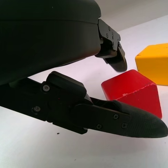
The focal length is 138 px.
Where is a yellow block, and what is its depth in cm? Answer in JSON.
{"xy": [160, 63], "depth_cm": 16.7}
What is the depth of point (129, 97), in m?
0.12
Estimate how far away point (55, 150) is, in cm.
16.7
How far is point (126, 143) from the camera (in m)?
0.14
